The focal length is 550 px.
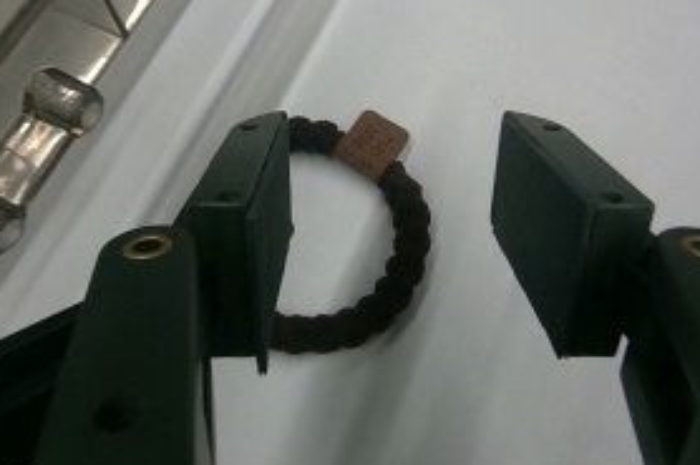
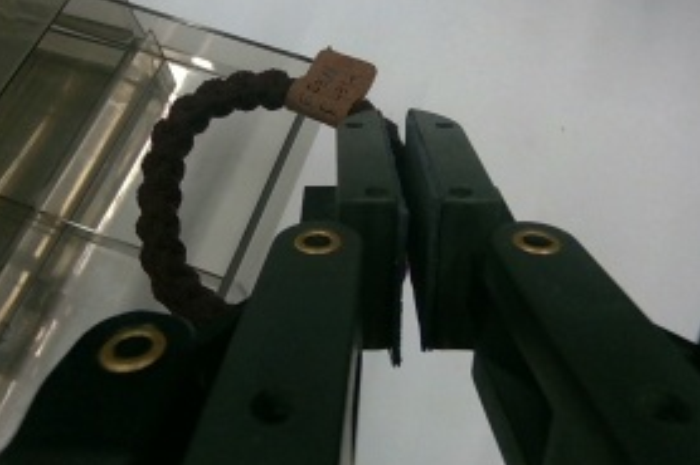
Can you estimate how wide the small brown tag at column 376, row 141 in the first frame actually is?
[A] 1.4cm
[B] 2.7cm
A
